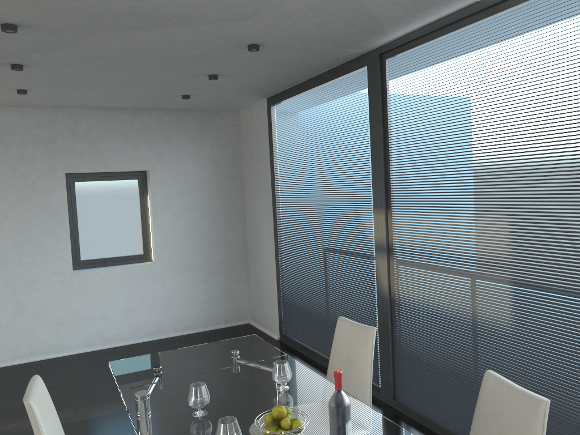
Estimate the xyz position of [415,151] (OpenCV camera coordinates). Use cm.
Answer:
(86, -45, 343)

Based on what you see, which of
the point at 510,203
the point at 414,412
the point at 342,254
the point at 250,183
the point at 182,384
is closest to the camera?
the point at 182,384

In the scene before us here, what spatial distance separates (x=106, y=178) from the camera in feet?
19.2

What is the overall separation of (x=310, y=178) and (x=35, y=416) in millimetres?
3305

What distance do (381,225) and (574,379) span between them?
1.66 meters

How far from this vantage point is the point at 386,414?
3.72m

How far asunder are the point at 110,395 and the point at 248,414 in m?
2.66

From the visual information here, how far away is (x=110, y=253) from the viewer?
5906 millimetres

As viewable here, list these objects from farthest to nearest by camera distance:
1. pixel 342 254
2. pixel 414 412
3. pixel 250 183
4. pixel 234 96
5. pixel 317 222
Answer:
pixel 250 183 > pixel 234 96 > pixel 317 222 > pixel 342 254 > pixel 414 412

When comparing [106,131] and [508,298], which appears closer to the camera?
[508,298]

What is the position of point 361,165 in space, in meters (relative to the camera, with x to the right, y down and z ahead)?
(0.57, -0.42, 4.00)

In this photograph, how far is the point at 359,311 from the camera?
13.7 feet

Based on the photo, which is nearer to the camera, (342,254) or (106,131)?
(342,254)

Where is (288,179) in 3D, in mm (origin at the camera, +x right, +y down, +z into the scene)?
(-20, -395, 5188)

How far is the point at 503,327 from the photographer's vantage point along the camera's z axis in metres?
2.84

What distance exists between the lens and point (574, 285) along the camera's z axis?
2433mm

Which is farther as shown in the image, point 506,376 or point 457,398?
point 457,398

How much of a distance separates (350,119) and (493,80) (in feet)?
4.72

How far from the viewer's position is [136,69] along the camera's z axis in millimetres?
3971

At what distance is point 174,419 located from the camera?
7.11ft

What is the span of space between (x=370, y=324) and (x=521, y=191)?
1804 millimetres

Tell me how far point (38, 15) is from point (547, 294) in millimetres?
3048

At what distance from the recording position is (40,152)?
536 centimetres
